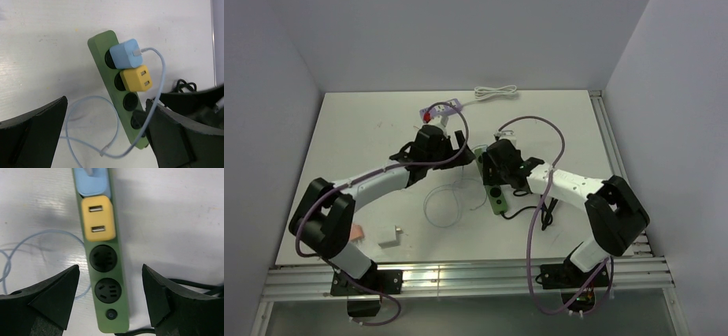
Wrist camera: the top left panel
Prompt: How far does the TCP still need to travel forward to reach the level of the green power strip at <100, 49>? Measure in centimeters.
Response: Around 11.2 centimeters forward.

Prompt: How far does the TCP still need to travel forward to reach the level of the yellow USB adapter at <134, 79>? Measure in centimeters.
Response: Around 6.5 centimeters forward.

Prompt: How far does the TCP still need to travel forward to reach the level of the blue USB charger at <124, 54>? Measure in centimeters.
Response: Around 9.0 centimeters forward.

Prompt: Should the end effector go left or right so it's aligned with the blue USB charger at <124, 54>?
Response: For the blue USB charger at <124, 54>, it's right.

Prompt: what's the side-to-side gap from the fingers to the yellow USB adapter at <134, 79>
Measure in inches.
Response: My estimate is 1.7 inches to the right.

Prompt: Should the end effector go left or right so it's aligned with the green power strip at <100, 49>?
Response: For the green power strip at <100, 49>, it's left.

